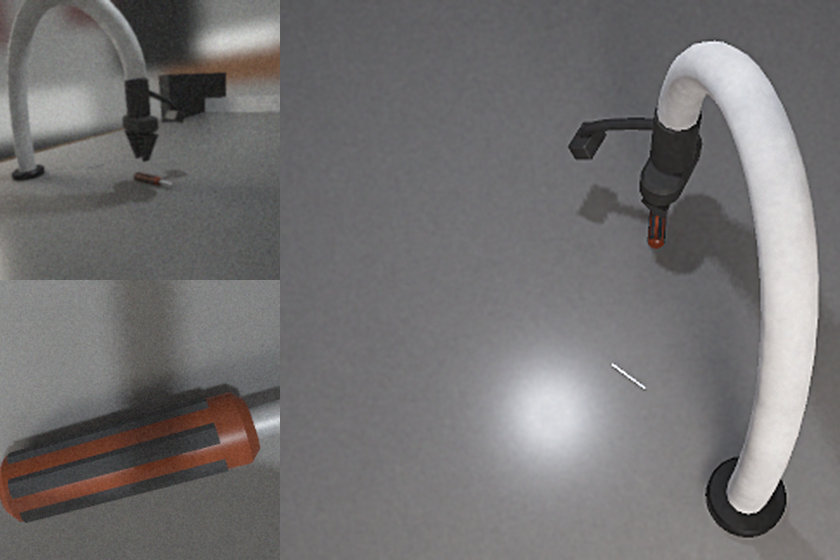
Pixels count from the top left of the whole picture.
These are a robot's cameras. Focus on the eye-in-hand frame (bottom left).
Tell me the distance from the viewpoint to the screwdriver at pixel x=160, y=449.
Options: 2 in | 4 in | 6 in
6 in
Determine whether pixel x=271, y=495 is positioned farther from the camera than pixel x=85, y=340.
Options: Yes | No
Yes
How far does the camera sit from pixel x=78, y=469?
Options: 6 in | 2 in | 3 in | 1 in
6 in
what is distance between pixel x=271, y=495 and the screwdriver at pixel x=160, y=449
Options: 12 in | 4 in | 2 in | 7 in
2 in
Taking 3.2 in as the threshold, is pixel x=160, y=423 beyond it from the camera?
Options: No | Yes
Yes
